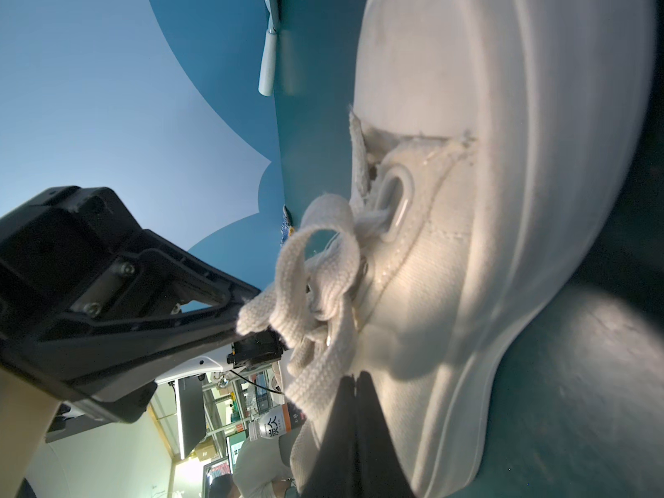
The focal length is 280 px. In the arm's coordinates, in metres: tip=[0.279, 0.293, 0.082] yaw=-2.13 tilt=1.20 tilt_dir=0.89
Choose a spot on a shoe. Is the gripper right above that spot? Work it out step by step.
Shoe: pixel (501, 94)
Spot straight below the gripper: (386, 373)
Error right in the image: about 0.021 m
Error up in the image: about 0.084 m
Image right, in the arm's axes = (cos(yaw), sin(yaw)) = (cos(-2.13), sin(-2.13)) = (-0.531, -0.848)
Image up, in the arm's axes = (-sin(yaw), cos(yaw)) = (0.848, -0.531)
Move = error right * image right + error up * image up = 0.021 * (-0.531, -0.848) + 0.084 * (0.848, -0.531) = (0.060, -0.062) m
Goal = tip + move = (0.279, 0.293) + (0.060, -0.062) = (0.339, 0.231) m
Length of the move = sqrt(0.060^2 + (-0.062)^2) = 0.086 m
Lined up (within 0.02 m)? 0.086 >= 0.02, so no
